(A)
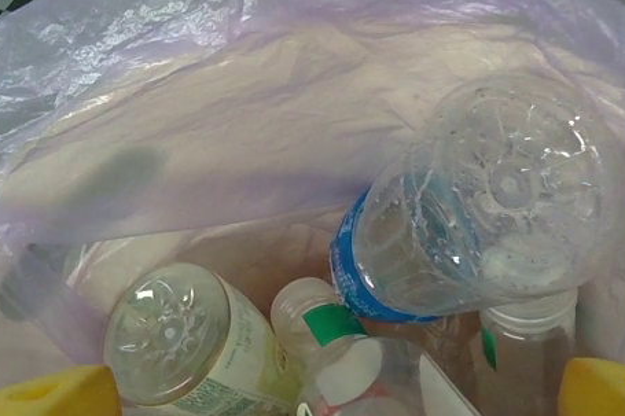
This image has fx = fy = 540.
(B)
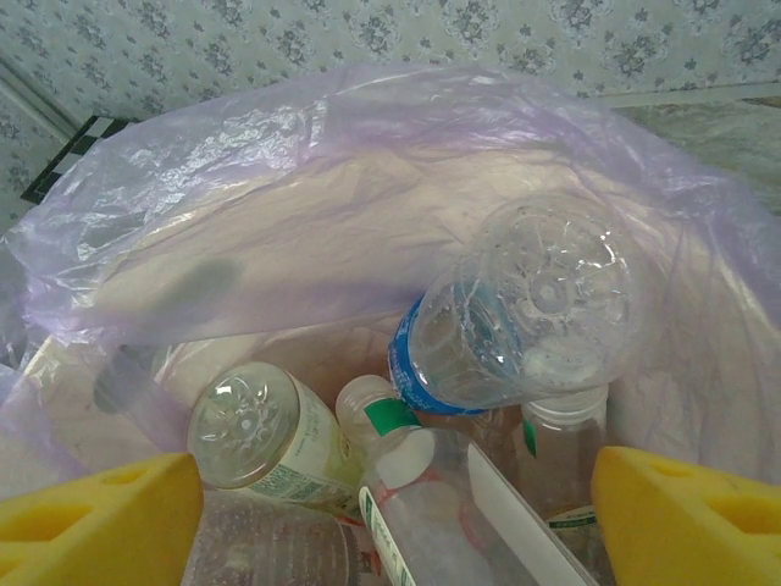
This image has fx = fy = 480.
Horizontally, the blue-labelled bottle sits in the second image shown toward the right.
